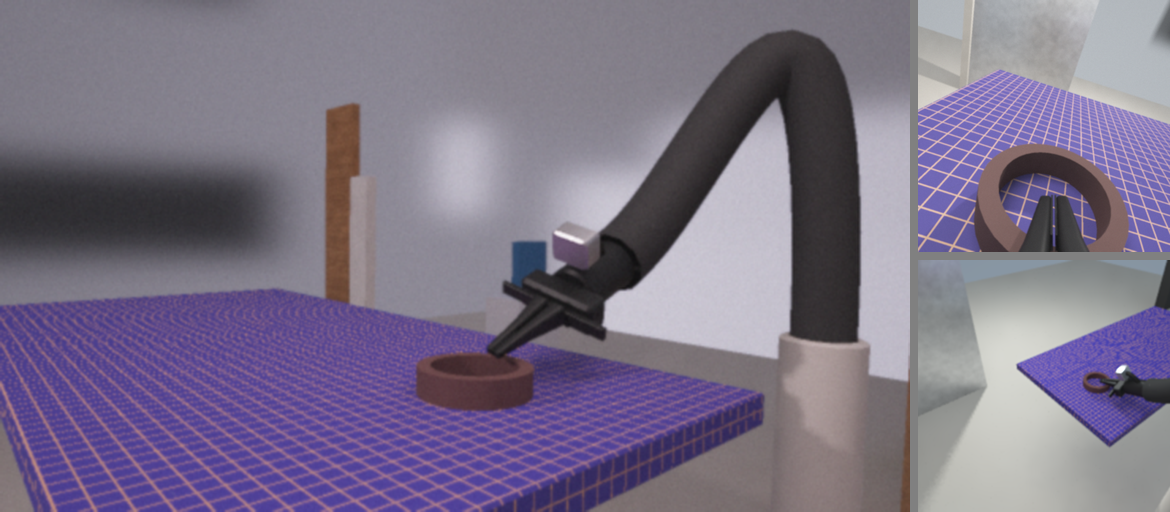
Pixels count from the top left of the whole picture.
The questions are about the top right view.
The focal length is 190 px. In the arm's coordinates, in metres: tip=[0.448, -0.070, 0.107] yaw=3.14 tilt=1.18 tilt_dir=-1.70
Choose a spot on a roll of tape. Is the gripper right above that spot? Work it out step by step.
Roll of tape: pixel (1059, 166)
Spot straight below the gripper: (1039, 233)
Offset right in the picture ≈ 0.011 m
Offset up in the picture ≈ 0.055 m
Picture right, in the arm's axes = (cos(yaw), sin(yaw)) = (cos(3.14), sin(3.14)) = (-1.000, 0.002)
Picture up, in the arm's axes = (-sin(yaw), cos(yaw)) = (-0.002, -1.000)
Move = offset right × picture right + offset up × picture up = 0.011 × (-1.000, 0.002) + 0.055 × (-0.002, -1.000) = (-0.011, -0.055) m
New position = tip + move = (0.448, -0.070) + (-0.011, -0.055) = (0.437, -0.125) m
Length of the move = √((-0.011)² + (-0.055)²) = 0.056 m
Lined up (within 0.02 m)? 0.056 ≥ 0.02, so no
